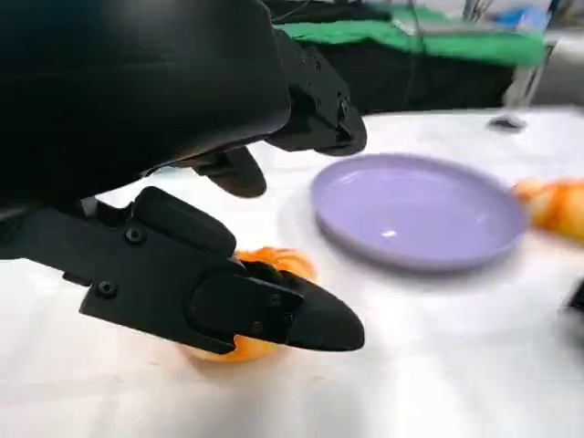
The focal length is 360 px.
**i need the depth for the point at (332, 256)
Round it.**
Approximately 13 inches.

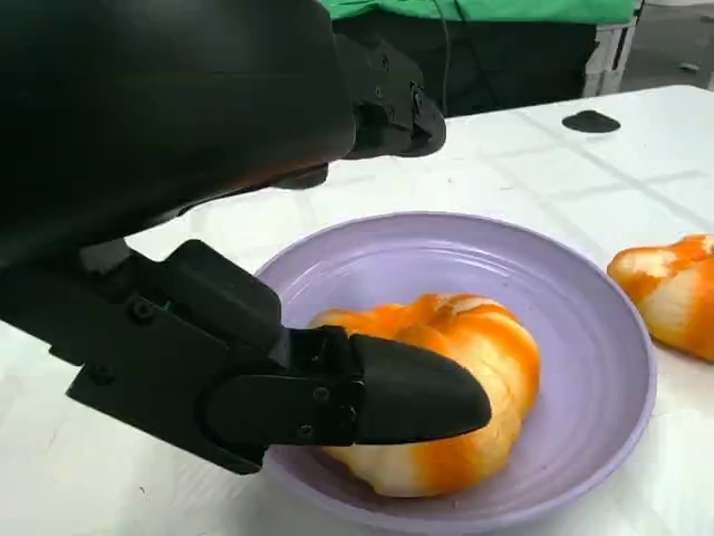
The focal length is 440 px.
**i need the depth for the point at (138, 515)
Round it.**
Approximately 7 inches.

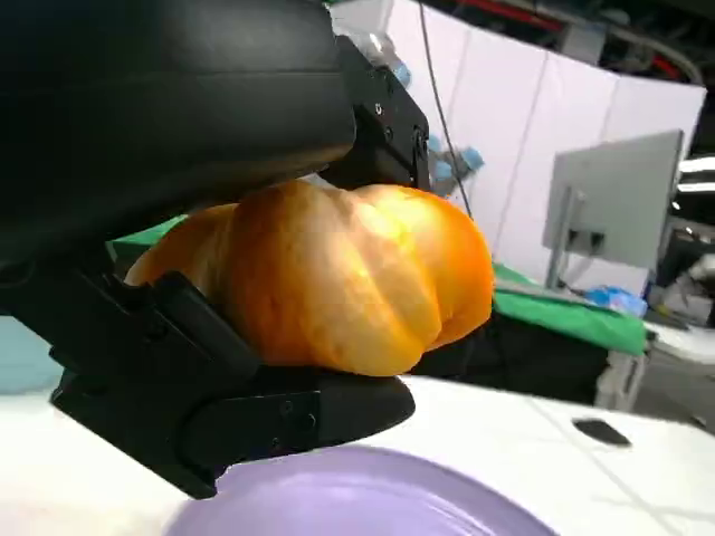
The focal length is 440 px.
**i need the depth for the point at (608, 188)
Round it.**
Approximately 48 inches.

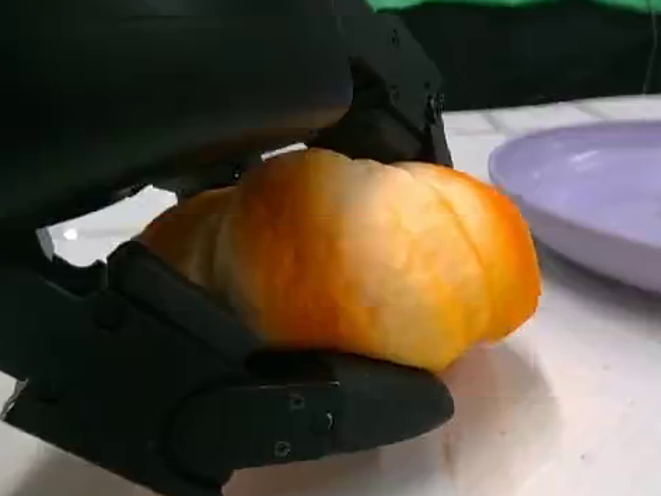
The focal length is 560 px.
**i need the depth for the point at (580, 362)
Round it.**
Approximately 6 inches.

